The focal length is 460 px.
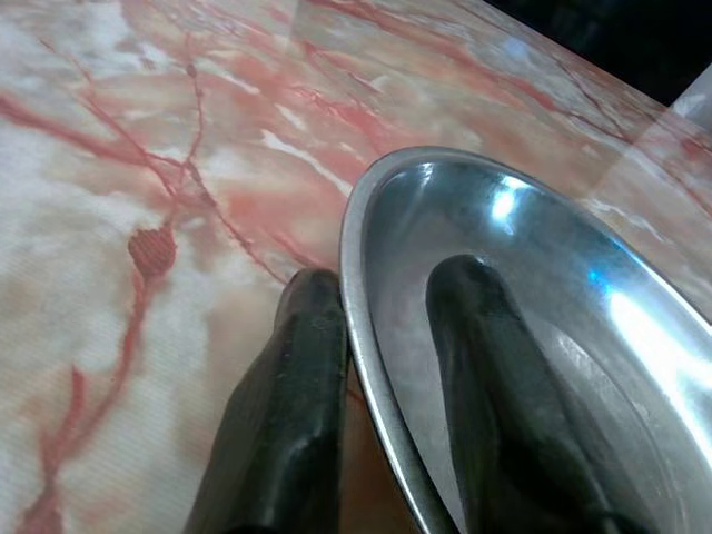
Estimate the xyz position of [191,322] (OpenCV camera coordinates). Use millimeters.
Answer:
(-51, 16, 134)

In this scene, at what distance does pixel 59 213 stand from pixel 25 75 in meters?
0.081

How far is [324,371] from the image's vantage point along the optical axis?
0.069m

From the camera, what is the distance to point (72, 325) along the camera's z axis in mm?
119

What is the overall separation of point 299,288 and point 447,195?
91mm

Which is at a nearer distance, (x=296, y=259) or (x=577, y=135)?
(x=296, y=259)

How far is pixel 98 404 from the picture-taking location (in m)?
0.109

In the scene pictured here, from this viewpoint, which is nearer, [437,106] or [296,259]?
[296,259]

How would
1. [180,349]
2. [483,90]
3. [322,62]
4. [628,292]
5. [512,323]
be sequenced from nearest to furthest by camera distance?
[512,323] → [180,349] → [628,292] → [322,62] → [483,90]

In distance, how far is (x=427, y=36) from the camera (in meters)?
0.441

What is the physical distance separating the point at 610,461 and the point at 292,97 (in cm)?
23.5

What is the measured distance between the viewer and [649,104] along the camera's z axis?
674mm

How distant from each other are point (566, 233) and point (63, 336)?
0.184 metres

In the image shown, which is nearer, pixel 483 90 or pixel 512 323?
pixel 512 323

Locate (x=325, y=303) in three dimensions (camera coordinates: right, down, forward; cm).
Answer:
(-0.7, 0.7, 8.6)

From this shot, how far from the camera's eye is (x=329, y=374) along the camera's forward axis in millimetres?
69

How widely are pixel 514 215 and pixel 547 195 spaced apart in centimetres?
1.7

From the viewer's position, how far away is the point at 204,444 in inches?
4.44

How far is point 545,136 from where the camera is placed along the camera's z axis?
37.4 cm

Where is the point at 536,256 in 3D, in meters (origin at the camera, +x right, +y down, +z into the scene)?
(0.074, -0.005, 0.190)

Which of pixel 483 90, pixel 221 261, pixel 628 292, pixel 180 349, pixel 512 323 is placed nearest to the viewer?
pixel 512 323

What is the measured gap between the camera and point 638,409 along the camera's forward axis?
17.2cm

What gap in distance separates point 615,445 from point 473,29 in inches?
20.62
